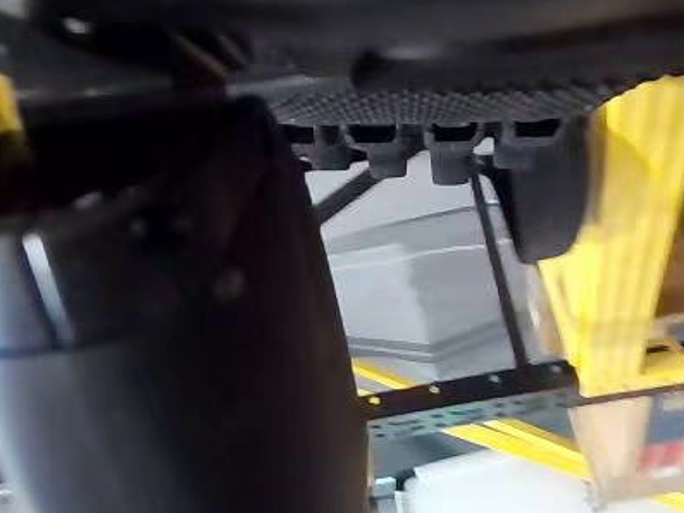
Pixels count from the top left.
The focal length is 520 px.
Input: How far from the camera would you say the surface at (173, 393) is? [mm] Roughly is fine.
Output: ~54 millimeters
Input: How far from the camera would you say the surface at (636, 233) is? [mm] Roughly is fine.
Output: ~294 millimeters
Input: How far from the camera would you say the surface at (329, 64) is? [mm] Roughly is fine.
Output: ~62 millimeters
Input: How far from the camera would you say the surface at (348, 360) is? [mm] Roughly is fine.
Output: ~88 millimeters
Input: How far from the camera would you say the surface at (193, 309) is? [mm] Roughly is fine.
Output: ~54 millimeters
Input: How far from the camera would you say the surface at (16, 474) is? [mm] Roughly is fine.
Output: ~57 millimeters
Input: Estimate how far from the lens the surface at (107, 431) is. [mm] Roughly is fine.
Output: ~55 millimeters
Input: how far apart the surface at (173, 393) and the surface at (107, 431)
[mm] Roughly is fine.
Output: ~8 millimeters
